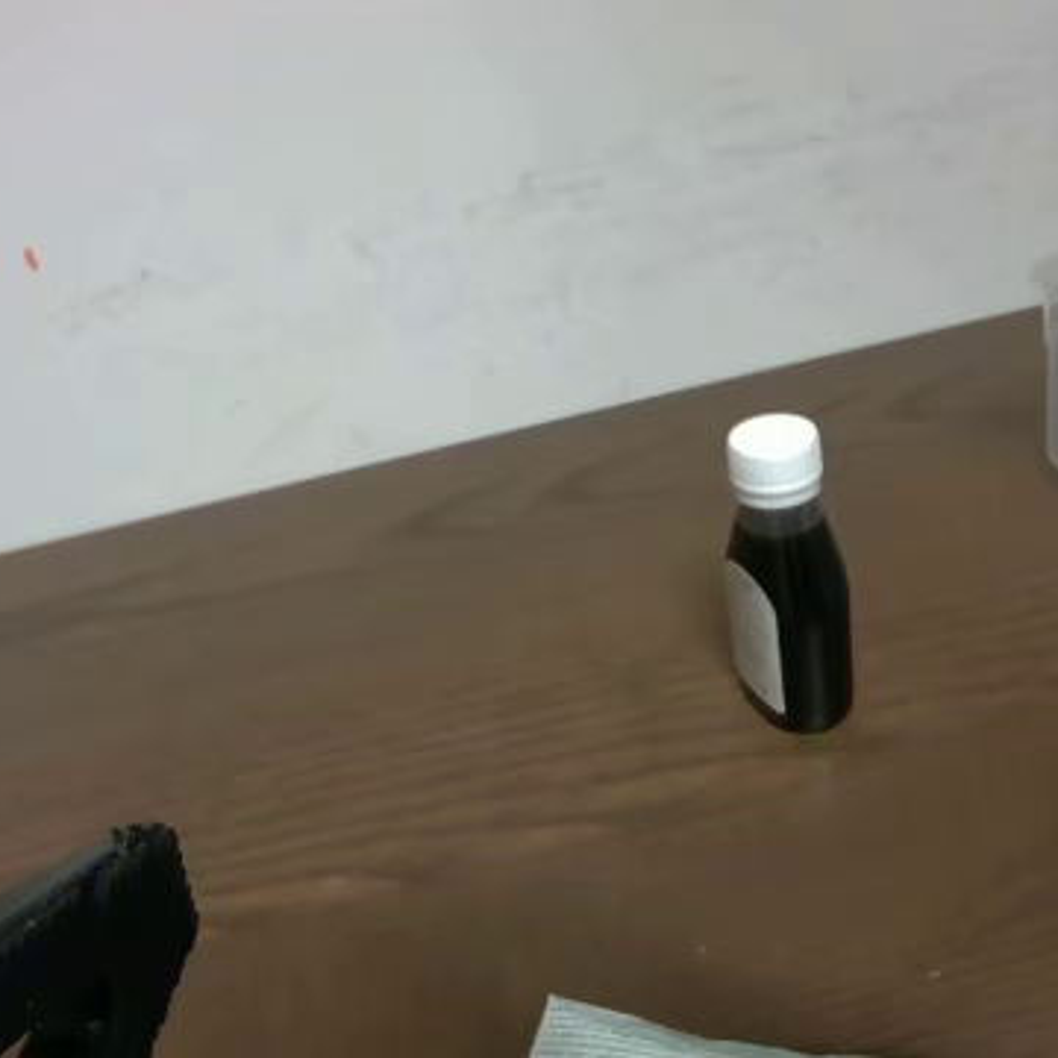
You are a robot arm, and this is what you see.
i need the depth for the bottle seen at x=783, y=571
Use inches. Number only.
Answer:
12.3
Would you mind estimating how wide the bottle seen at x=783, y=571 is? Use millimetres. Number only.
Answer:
39
